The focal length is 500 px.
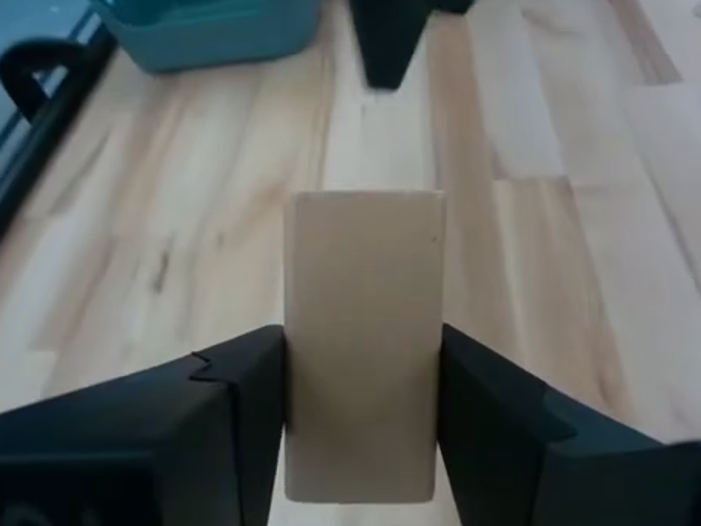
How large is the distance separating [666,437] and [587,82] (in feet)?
0.837

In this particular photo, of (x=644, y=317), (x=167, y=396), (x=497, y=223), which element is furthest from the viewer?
(x=497, y=223)

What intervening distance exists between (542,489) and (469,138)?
319 millimetres

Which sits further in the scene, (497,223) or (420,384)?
(497,223)

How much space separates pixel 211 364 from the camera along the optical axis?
0.076 meters

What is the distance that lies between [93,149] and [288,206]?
1.283 feet

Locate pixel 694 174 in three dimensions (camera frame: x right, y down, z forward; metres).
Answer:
(0.200, -0.052, 0.310)

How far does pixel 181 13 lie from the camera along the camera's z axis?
0.521 metres

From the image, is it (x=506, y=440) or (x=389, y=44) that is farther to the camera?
(x=389, y=44)

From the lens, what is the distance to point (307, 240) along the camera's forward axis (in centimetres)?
9.4

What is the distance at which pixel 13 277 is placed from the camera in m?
0.333

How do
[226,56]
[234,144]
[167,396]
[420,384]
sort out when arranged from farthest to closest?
[226,56]
[234,144]
[420,384]
[167,396]

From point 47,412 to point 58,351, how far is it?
280mm

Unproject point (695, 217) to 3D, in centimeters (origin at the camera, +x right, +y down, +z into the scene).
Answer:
(18.9, -2.5, 29.2)

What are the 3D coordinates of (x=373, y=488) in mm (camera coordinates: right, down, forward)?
(4, 44, 97)

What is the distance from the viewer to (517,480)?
6.8 centimetres

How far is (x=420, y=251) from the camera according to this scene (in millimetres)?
94

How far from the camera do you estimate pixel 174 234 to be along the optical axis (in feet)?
1.107

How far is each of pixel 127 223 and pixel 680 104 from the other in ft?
1.263

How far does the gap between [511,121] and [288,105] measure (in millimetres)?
172

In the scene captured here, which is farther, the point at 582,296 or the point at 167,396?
the point at 582,296

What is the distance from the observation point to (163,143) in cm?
40.3

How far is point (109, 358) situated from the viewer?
0.283 meters
